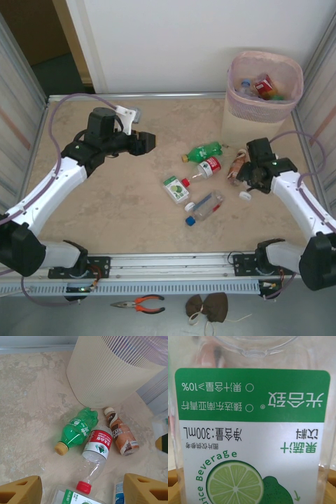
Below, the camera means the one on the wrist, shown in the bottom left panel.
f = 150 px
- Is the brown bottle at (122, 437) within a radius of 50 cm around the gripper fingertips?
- Yes.
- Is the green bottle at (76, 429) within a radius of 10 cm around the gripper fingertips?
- No.
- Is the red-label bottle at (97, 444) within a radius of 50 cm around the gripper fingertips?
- Yes.
